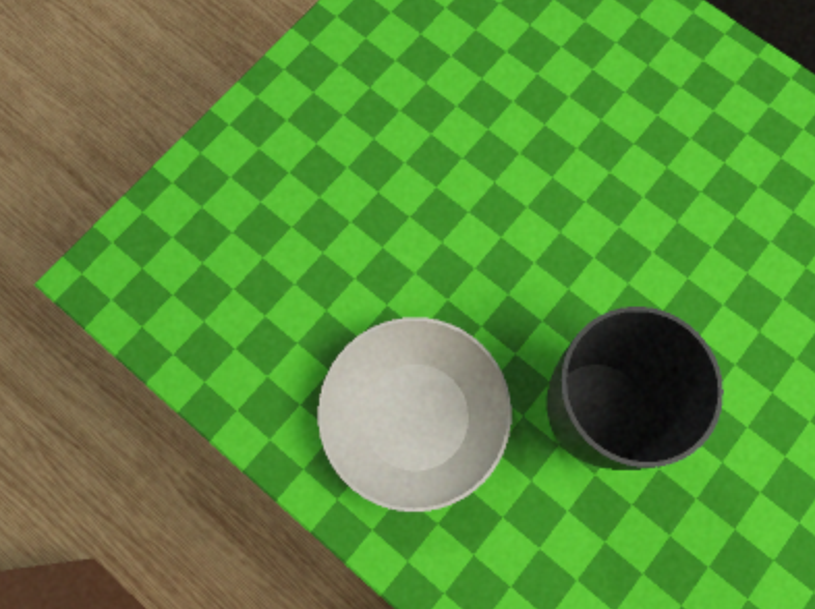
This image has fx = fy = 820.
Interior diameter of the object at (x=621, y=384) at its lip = 87 millimetres
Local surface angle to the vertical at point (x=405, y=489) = 40°
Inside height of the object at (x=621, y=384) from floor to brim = 126 millimetres
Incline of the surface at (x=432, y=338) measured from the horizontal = 52°
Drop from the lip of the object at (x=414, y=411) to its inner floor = 32 millimetres
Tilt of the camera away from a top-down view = 14°
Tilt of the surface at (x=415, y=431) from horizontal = 0°
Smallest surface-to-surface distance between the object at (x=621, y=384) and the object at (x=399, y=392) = 24 millimetres
